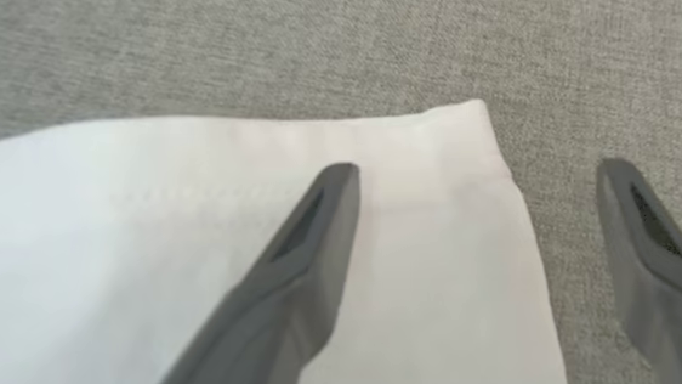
distance between pixel (x=307, y=67) and pixel (x=558, y=46) (cm): 5.3
pixel (x=558, y=46) camera distance (cm): 11.9
pixel (x=124, y=73) ↔ pixel (x=612, y=148) distance (cm): 10.0
lens-to-pixel (x=124, y=73) distance (cm): 13.4
deeper object, pixel (x=307, y=67) vs pixel (x=575, y=322): pixel (x=307, y=67)
pixel (x=612, y=148) camera depth (cm): 10.9
